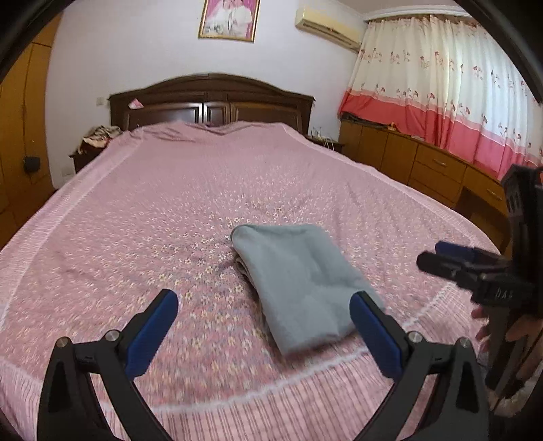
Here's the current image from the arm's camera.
measured depth of the surface at <123, 335>: 63 mm
camera depth of the surface at <413, 315>: 223 mm
Euclidean distance the surface at <123, 335> to the headboard near <210, 98>: 2048 mm
the headboard near <210, 98> camera depth: 1617 mm
3D dist the surface at <416, 270> to the surface at <101, 137>: 1989 mm
